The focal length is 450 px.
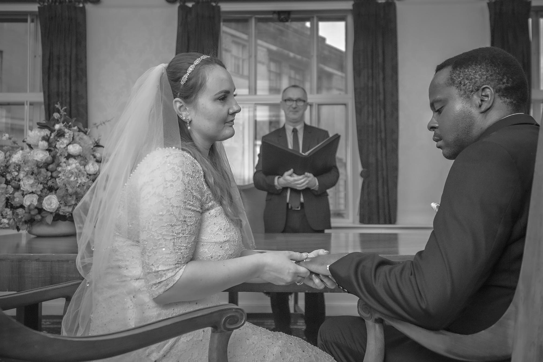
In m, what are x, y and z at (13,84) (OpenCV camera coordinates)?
(-3.49, -1.31, 6.05)

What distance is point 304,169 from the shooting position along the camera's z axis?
11.7ft

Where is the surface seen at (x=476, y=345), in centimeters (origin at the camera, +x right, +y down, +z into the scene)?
(50, 40, 109)

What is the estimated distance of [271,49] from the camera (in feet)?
19.9

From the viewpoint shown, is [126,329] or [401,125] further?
[401,125]

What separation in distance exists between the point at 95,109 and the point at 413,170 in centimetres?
421

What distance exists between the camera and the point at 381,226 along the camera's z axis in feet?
18.0

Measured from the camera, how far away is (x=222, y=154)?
2062mm

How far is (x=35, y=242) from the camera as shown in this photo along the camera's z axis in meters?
2.47

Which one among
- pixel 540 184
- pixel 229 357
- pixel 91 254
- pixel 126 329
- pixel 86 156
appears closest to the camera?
pixel 540 184

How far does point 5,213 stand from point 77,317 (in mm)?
1239

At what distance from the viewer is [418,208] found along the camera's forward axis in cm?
571

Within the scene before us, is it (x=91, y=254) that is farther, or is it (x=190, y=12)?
(x=190, y=12)

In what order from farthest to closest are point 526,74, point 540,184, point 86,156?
point 526,74 → point 86,156 → point 540,184

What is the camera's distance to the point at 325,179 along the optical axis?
12.3ft

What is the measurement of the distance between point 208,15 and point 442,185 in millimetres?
3697

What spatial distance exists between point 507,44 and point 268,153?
12.6 feet

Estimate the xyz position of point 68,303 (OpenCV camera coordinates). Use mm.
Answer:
(-816, 492, 1797)

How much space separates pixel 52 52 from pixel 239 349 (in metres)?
5.40

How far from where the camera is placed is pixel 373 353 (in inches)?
52.4

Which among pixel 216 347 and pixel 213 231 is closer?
pixel 216 347

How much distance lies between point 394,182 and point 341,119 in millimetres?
1129

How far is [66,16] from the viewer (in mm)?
5613
